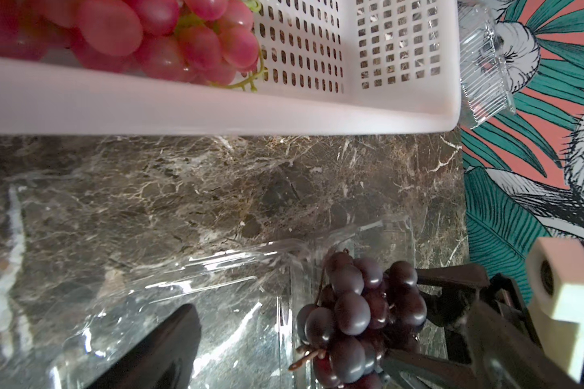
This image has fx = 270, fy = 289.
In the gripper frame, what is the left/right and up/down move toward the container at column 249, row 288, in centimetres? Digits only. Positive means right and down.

-6.0, 8.3

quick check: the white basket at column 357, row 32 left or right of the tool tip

right

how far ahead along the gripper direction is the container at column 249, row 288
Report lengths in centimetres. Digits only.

8.0

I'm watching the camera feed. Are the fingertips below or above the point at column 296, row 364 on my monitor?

above

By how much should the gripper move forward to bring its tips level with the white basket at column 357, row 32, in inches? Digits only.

10.0

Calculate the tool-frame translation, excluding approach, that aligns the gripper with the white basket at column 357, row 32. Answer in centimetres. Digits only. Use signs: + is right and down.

2.9, -7.2

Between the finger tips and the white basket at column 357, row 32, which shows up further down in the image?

the finger tips

